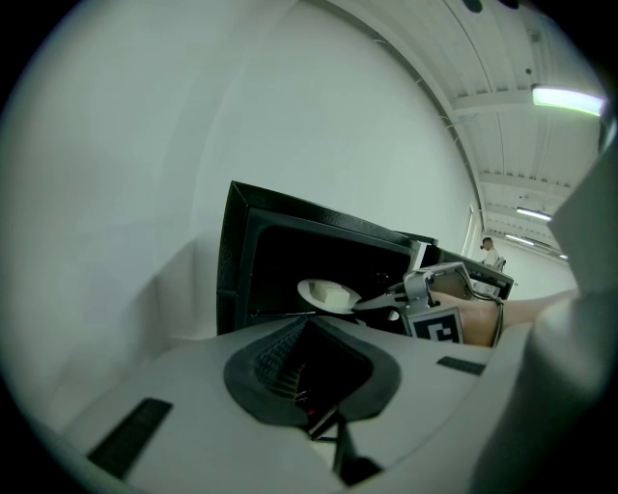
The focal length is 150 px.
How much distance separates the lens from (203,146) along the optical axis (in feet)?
1.325

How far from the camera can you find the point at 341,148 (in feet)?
2.087

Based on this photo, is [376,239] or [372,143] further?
[372,143]

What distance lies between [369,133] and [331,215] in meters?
0.868

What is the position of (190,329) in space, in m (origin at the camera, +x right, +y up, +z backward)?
(-0.546, -0.383, -0.512)

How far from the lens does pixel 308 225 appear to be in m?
0.156

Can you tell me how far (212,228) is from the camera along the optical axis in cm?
49.2

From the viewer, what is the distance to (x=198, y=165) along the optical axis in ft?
1.363

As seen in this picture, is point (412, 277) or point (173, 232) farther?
point (173, 232)

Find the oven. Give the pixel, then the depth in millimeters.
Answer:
(290,222), 147 millimeters

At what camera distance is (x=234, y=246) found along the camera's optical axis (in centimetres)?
13.0

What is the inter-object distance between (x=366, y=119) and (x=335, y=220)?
0.918m

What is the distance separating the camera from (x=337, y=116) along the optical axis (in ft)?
1.945

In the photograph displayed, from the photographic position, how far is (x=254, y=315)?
0.676ft

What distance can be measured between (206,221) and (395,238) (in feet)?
1.944

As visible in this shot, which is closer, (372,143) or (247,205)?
(247,205)

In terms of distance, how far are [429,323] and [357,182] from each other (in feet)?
2.403

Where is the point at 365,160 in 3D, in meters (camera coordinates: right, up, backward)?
(0.310, 0.474, -0.701)

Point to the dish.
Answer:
(305, 290)
